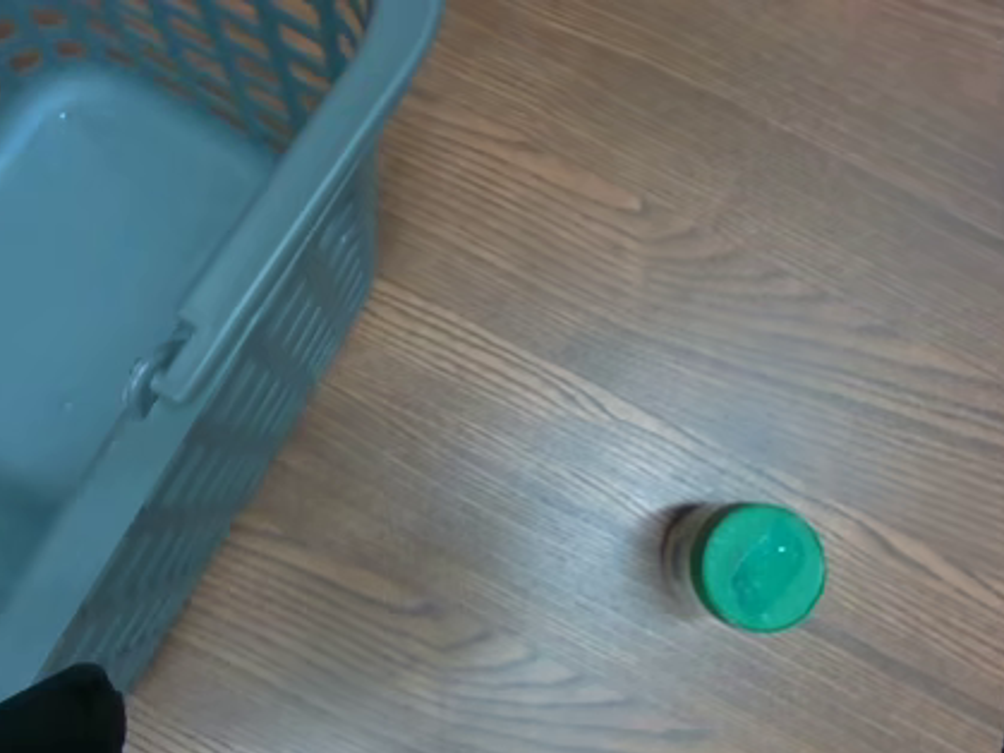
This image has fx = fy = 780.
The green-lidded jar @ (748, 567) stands 3 inches high.
